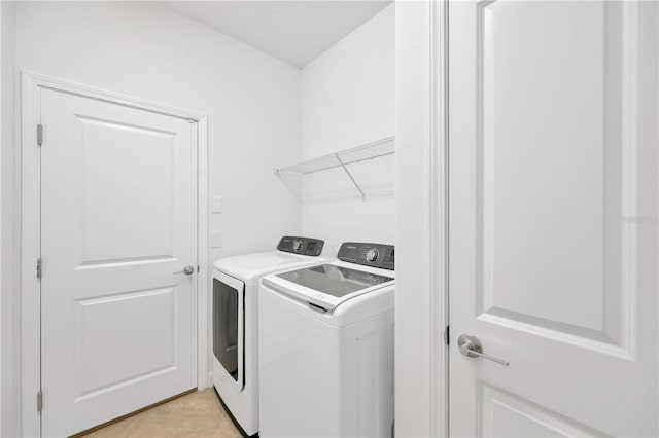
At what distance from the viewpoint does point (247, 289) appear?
1.50 metres

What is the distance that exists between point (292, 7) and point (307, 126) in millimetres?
955

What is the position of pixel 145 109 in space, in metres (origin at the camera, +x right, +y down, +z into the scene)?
(-1.31, -0.78, 1.83)

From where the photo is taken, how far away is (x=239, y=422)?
5.20 ft

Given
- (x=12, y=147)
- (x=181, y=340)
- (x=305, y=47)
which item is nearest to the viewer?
(x=12, y=147)

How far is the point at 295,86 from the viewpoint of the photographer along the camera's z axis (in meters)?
2.67

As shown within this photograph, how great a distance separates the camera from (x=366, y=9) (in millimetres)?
1920

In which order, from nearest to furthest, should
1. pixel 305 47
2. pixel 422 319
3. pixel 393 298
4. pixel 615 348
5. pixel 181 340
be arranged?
pixel 615 348 → pixel 422 319 → pixel 393 298 → pixel 181 340 → pixel 305 47

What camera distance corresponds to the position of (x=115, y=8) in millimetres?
1718

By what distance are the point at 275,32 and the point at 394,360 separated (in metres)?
2.52

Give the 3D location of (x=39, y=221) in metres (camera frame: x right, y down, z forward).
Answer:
(-1.67, 0.01, 1.49)

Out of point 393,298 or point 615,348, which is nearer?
point 615,348

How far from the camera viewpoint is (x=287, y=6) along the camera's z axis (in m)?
1.88

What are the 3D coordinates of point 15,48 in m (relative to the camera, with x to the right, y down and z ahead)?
(-1.74, -0.95, 1.43)

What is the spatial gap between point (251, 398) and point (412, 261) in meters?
1.27

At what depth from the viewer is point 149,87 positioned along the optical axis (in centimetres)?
186

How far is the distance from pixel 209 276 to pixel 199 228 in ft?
1.29

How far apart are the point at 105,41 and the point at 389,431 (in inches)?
109

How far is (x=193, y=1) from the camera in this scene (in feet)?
6.10

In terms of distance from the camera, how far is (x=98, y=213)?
1.67 meters

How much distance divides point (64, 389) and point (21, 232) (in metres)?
0.96

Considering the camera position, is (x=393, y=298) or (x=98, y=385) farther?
(x=98, y=385)

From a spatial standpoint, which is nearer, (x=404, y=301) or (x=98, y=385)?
(x=404, y=301)
